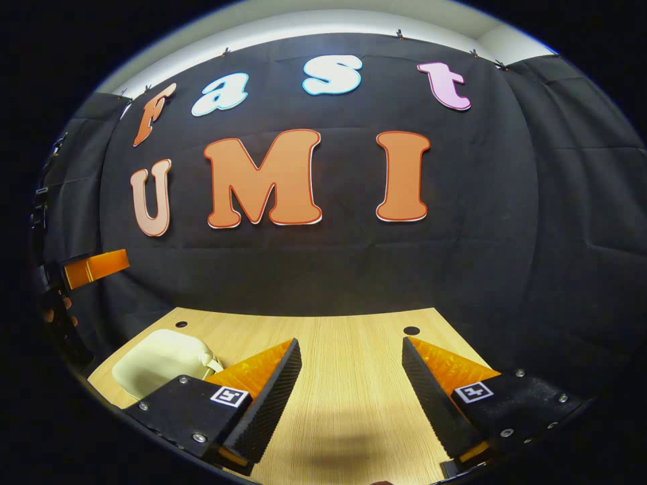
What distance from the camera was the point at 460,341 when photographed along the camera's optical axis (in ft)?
1.522

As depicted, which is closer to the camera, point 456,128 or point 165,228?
point 456,128

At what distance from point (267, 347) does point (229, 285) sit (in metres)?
0.266

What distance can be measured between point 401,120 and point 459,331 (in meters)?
0.870

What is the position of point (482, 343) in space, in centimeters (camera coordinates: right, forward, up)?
(61.6, 58.6, -45.5)

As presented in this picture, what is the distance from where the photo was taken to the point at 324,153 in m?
0.523

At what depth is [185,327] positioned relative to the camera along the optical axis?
2.049ft

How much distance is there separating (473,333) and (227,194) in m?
1.019

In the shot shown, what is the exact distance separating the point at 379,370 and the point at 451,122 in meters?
0.823

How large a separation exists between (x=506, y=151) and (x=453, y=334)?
0.704m

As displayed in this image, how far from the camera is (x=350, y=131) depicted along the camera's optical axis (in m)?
0.504

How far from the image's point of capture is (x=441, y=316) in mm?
623

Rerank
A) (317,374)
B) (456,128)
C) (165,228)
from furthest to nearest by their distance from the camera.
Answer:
(165,228) → (456,128) → (317,374)

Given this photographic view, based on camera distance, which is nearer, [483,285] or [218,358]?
[218,358]

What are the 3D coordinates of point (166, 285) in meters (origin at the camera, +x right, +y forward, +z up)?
(-0.632, 0.672, -0.182)

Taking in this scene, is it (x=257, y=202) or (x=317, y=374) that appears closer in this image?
(x=317, y=374)

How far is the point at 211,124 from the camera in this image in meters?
0.492

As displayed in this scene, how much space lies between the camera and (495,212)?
55.1 cm

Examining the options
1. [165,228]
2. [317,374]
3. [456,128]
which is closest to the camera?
[317,374]

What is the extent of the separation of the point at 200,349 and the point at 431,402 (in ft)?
1.370

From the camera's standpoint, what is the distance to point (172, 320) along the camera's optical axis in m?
0.653

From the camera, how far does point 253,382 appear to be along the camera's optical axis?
3.45 inches

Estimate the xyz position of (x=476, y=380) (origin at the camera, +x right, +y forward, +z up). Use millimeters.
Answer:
(76, 67, -81)
